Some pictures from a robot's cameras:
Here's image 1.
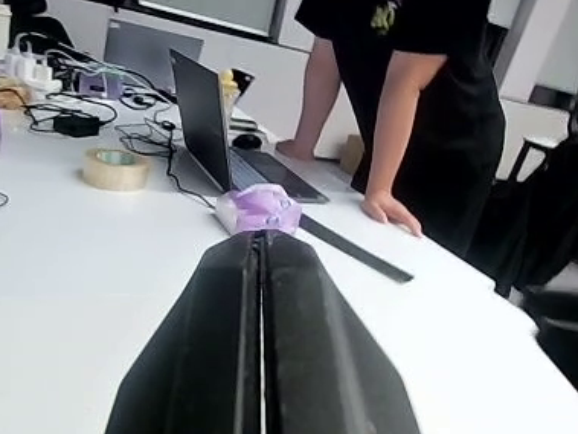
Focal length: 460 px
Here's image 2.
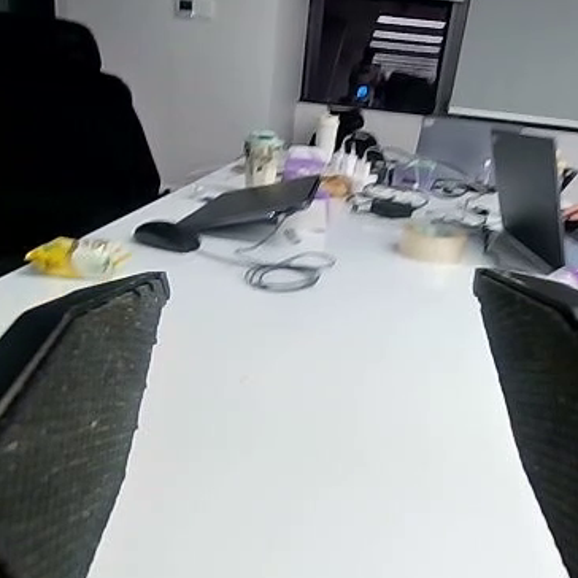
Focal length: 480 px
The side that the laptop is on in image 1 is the left.
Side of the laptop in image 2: right.
